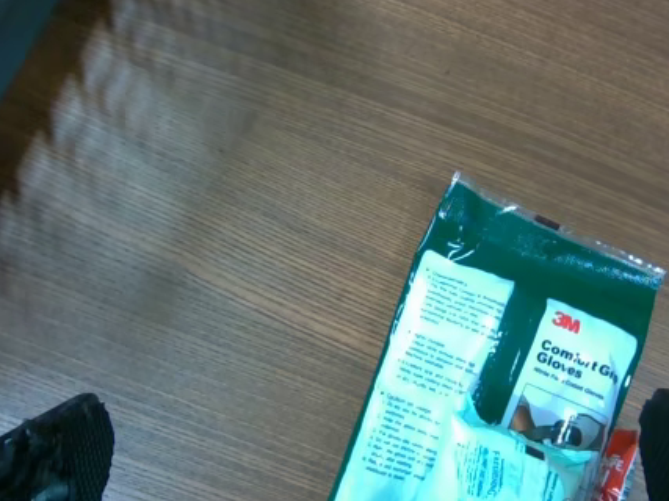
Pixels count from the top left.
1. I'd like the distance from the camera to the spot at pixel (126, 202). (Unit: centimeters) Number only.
28.8
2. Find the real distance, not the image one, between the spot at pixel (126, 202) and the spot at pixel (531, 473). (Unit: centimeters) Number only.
24.7
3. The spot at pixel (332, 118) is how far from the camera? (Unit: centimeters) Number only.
29.6
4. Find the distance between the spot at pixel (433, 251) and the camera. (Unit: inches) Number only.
10.7
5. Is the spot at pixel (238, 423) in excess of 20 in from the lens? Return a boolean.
false
